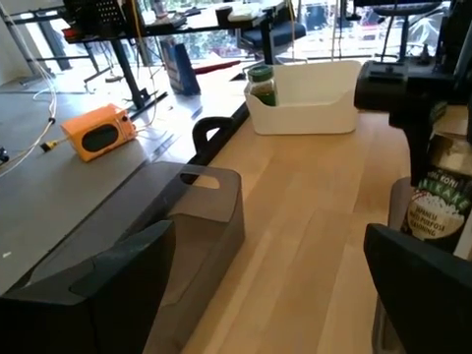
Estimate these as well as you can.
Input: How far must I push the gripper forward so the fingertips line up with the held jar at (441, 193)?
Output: Roughly 12.8 cm.
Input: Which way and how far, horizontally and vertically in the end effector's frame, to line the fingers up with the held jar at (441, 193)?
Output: Move the gripper 14.2 cm to the right and 3.6 cm down.
